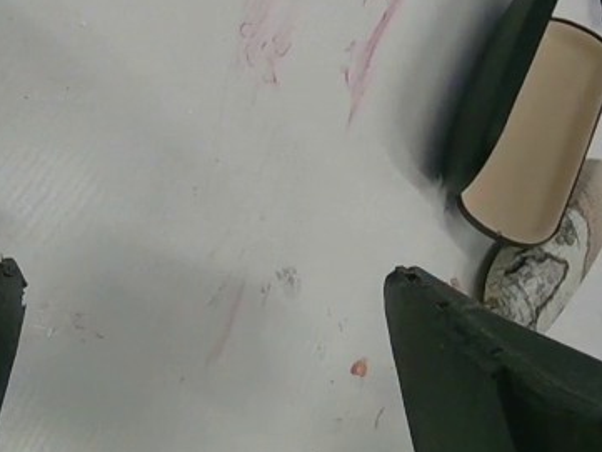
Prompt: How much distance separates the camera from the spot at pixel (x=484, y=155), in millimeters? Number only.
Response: 324

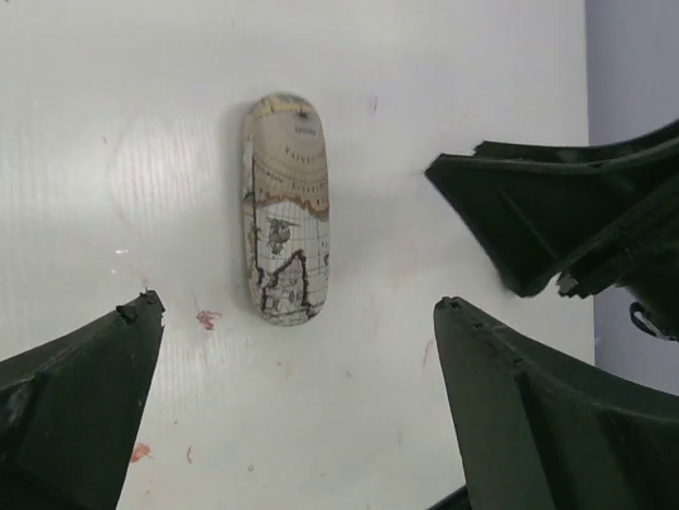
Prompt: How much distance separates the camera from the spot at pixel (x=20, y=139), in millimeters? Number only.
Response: 254

